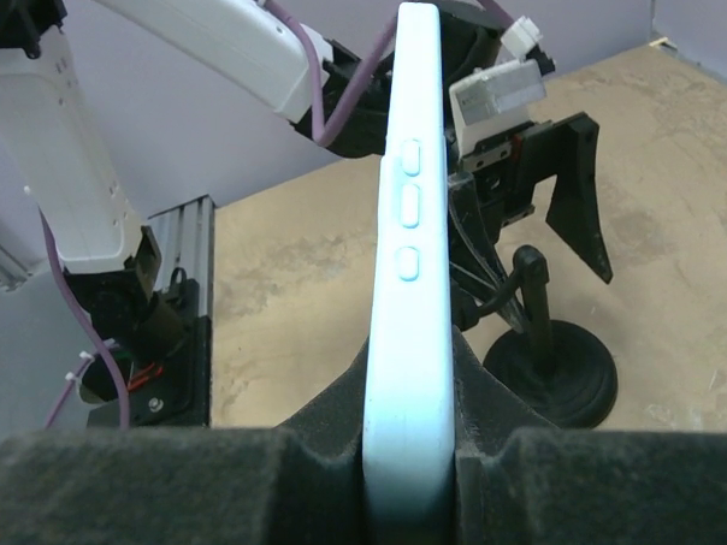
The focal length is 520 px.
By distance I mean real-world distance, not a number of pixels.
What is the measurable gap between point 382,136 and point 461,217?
4.03 inches

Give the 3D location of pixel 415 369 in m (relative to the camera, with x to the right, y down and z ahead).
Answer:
(0.007, 0.014, 0.073)

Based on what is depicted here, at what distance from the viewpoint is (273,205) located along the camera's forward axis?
76.6 centimetres

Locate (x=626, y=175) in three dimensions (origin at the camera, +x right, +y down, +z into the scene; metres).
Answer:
(0.301, -0.112, 0.569)

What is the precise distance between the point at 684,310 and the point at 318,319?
0.359 m

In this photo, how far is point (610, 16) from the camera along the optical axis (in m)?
0.750

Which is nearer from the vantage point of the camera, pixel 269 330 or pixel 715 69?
pixel 269 330

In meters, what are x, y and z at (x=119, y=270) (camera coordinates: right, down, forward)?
(-0.217, -0.002, 0.496)

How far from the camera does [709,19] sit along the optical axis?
65.2cm

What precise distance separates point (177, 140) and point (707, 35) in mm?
747

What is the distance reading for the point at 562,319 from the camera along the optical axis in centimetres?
46.5

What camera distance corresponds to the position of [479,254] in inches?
13.90

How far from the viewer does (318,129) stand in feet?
1.301

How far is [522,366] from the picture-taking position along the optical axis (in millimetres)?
430

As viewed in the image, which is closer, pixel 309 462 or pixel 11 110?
pixel 309 462

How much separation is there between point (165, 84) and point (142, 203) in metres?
0.195

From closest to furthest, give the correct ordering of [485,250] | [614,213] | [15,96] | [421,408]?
1. [421,408]
2. [485,250]
3. [15,96]
4. [614,213]

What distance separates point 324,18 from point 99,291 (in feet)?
1.439

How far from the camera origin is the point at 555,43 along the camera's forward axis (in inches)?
30.02

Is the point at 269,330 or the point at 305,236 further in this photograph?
the point at 305,236

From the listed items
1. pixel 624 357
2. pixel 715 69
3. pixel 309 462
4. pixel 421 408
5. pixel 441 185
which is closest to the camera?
pixel 309 462

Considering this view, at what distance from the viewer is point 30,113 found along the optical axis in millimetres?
397

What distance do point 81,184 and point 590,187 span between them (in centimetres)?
39.6
